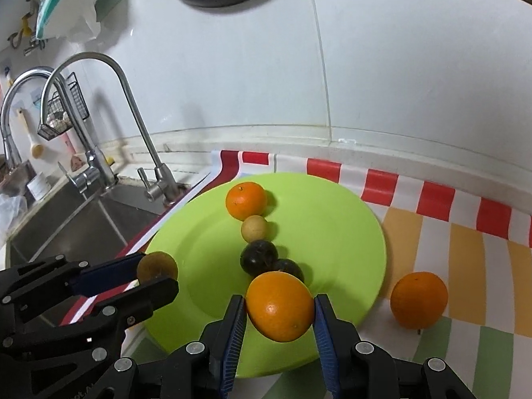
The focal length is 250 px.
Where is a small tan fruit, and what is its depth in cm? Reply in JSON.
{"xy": [254, 227], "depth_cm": 21.1}
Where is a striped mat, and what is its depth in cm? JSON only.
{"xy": [476, 248], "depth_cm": 17.8}
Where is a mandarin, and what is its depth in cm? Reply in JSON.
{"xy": [245, 200], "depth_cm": 23.2}
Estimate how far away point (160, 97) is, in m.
0.341
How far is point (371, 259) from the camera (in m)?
0.174
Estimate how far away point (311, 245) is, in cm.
21.1
